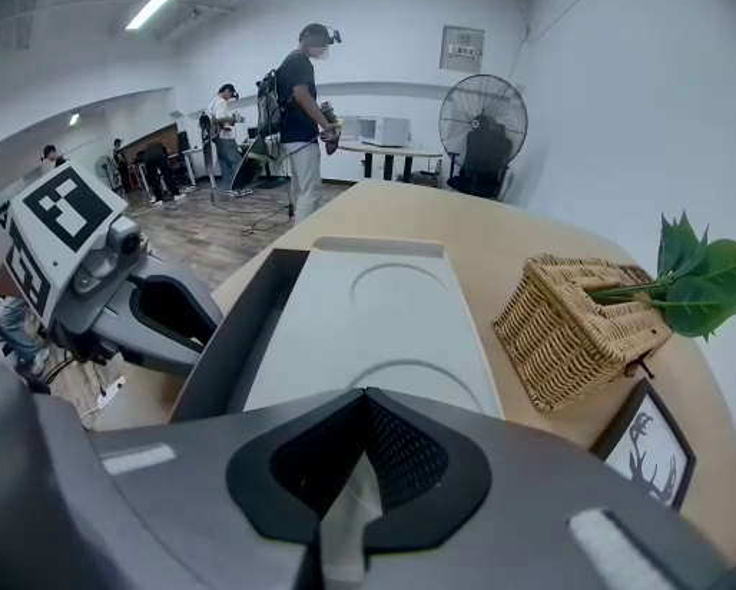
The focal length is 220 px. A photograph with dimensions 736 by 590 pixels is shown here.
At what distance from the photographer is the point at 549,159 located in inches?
42.76

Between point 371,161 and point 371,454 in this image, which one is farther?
point 371,161

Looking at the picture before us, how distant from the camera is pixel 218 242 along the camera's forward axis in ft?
6.12

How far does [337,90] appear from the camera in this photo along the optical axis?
7.166ft

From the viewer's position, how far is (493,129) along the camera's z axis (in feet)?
5.22

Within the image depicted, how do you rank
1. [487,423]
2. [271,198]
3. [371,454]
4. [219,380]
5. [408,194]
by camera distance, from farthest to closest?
[271,198] > [408,194] > [219,380] > [371,454] > [487,423]

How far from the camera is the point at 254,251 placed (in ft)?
5.77

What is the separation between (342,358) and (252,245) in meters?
2.06

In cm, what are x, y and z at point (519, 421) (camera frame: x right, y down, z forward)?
(13.7, 11.7, 15.8)

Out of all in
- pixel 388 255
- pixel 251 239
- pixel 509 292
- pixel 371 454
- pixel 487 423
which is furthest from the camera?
pixel 251 239

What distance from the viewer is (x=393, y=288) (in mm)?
177

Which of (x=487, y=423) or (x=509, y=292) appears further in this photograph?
(x=509, y=292)

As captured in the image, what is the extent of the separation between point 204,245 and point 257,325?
230.2 cm

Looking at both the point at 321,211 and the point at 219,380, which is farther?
the point at 321,211

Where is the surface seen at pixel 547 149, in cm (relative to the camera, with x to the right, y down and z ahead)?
(130.9, -104.5, 109.9)

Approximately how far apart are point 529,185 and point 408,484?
7.001 ft

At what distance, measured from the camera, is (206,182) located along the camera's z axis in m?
3.46

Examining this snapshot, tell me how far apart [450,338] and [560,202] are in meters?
1.49

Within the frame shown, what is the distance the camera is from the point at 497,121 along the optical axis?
1.52 meters

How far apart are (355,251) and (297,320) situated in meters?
0.10

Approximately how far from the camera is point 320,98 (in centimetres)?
229.8

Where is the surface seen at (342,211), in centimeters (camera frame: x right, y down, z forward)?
(-5.9, -19.5, 47.9)

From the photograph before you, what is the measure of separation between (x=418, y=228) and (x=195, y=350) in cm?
41.6
